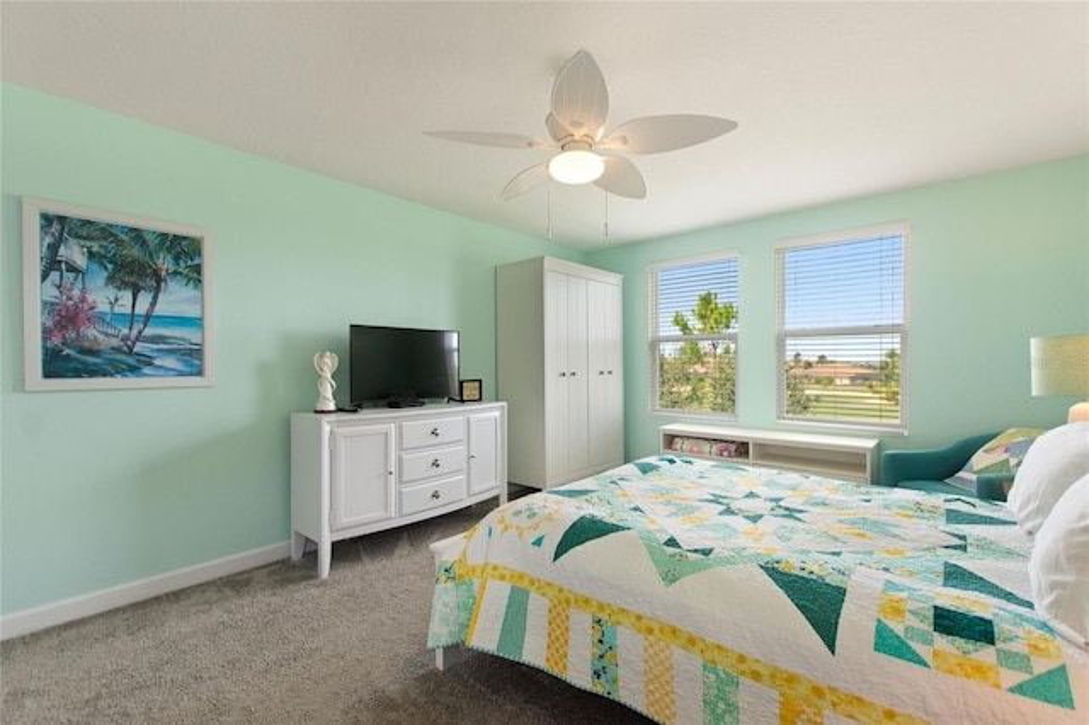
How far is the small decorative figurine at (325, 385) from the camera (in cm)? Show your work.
Endpoints: (325, 351), (325, 412)
Real span ≈ 37.7 cm
Apparent span = 412 - 351 = 61 px
Focal length ≈ 470 px
Depth = focal length × real span / apparent span = 470 × 37.7 / 61 = 290.5 cm
